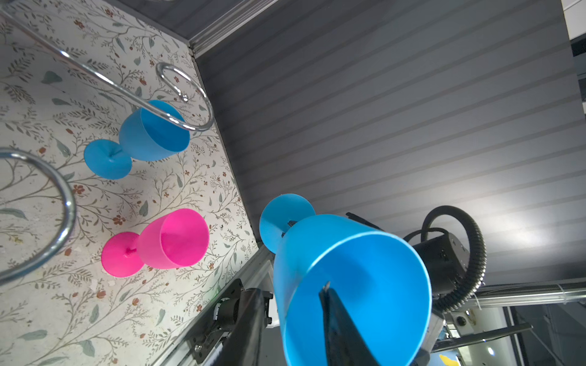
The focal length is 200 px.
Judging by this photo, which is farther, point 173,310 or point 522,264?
point 522,264

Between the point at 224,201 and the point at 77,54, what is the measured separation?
434 mm

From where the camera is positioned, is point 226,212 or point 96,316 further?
point 226,212

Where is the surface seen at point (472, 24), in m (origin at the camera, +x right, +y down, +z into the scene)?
(0.451, -0.372, 0.515)

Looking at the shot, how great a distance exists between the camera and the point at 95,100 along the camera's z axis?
1.303 feet

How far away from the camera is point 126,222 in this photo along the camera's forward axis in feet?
1.283

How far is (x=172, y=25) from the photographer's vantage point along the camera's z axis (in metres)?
0.652

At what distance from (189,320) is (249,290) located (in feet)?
0.450

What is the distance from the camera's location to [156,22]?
62.0 cm

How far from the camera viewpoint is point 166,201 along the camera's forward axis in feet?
1.563

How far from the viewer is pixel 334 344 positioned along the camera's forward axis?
0.073 m

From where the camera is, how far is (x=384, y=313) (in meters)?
0.141

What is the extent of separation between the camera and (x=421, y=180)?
0.608m

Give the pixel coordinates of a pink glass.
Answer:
(171, 238)

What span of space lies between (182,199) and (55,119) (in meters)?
0.251

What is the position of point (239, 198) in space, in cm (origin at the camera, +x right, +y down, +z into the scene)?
(-18.8, 5.0, 72.8)

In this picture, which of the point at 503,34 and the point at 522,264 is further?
the point at 522,264

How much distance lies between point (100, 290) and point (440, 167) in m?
0.804
